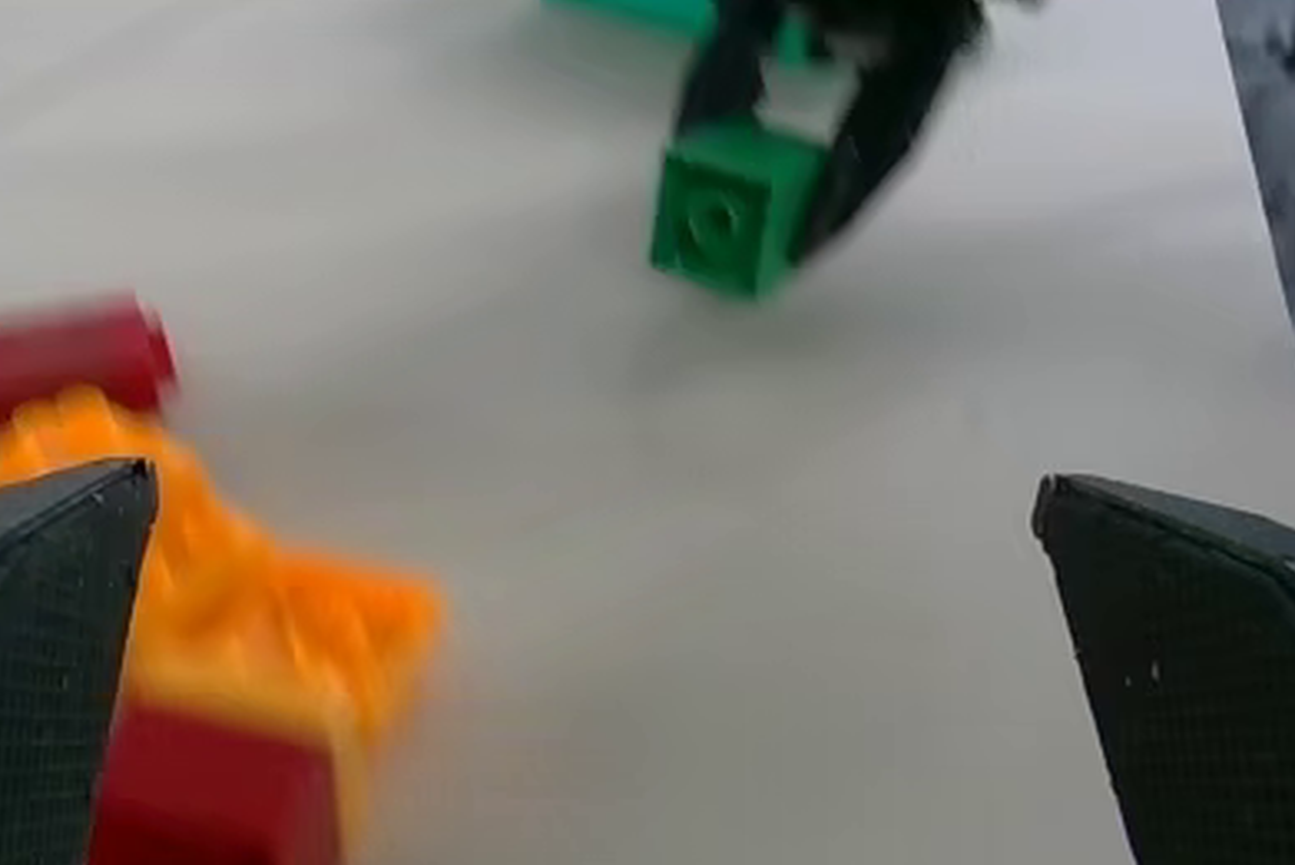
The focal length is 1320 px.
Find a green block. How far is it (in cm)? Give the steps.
Pixel: (740, 180)
Opposite edges: (706, 285), (754, 123)
Apparent size = √((754 − 706)² + (285 − 123)²) = 169 px
True size ≈ 4.3 cm
Distance from the camera = focal length × true size / apparent size = 1320 × 4.3 / 169 = 33.6 cm
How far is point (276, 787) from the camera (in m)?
0.171
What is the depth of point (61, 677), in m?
0.081
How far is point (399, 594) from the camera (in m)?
0.223
